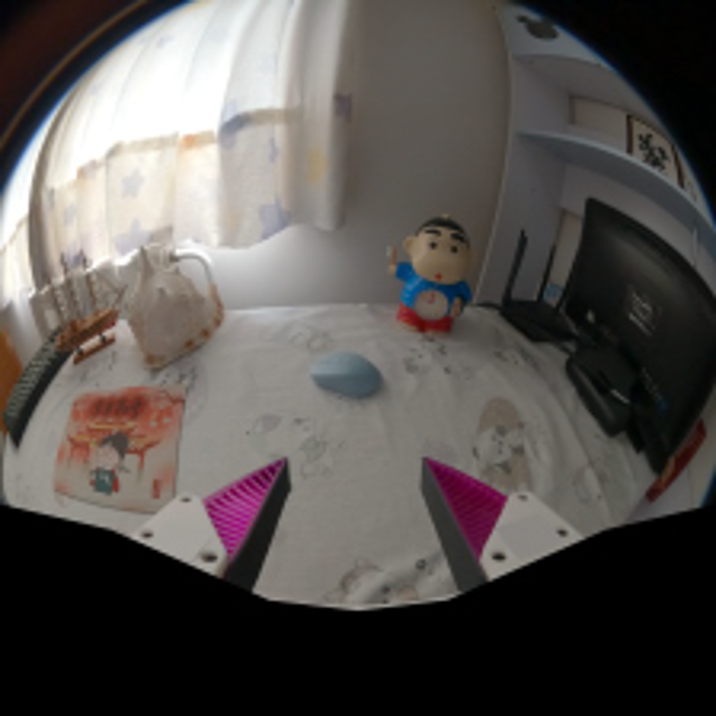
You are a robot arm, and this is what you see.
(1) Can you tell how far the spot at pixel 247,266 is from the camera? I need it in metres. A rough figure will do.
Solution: 0.73 m
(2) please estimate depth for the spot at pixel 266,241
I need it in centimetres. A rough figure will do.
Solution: 70 cm
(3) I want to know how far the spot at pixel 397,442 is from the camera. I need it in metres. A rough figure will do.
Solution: 0.33 m
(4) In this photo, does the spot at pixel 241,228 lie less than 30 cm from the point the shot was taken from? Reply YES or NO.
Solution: NO
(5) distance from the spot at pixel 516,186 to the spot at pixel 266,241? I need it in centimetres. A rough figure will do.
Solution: 75 cm
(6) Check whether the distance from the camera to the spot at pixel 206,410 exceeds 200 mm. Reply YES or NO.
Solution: YES
